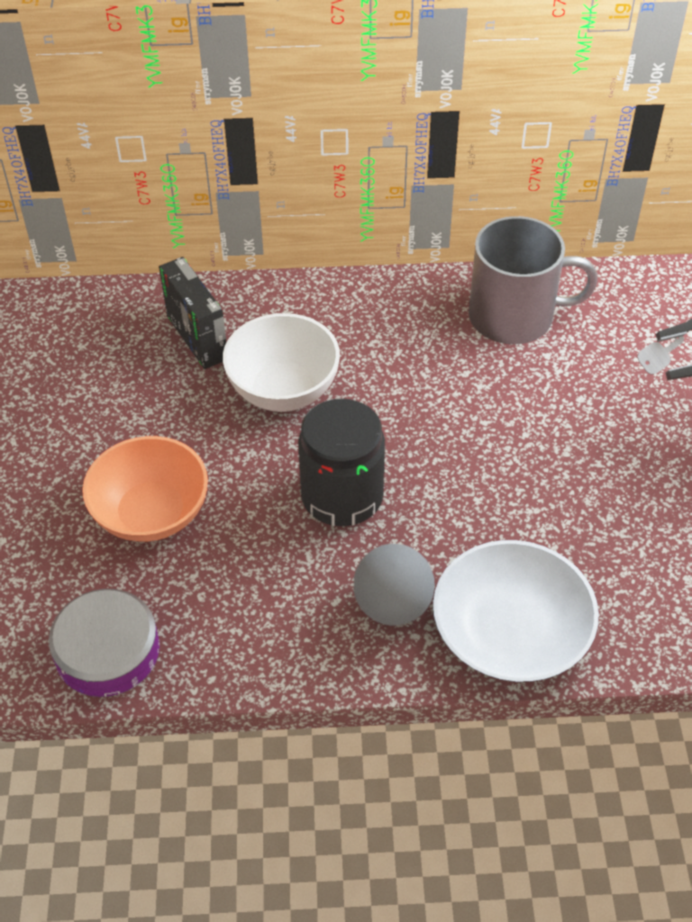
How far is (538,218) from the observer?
1.56 metres

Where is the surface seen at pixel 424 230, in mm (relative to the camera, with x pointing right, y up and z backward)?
(99, 290, -1570)

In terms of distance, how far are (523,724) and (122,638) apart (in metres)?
1.09

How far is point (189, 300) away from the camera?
1180mm

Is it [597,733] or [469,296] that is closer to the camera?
[469,296]

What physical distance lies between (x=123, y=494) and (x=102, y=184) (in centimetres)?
52.4

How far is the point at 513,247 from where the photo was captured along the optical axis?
124.7 centimetres

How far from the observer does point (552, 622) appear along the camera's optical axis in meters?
1.04

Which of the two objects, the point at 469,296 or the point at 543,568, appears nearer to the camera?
the point at 543,568

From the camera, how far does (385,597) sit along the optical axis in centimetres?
99.4

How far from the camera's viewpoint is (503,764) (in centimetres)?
190.7

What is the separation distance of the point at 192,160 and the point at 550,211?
0.45 meters

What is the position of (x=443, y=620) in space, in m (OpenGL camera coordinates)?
(0.080, -0.131, -1.020)

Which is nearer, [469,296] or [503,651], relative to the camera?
[503,651]

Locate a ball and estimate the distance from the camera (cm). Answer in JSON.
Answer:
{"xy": [394, 584], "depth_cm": 99.3}

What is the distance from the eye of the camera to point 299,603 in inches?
41.50

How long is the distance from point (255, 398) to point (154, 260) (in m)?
0.51

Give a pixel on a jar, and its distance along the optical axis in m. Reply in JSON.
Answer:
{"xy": [341, 462], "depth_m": 1.030}

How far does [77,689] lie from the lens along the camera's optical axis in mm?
996
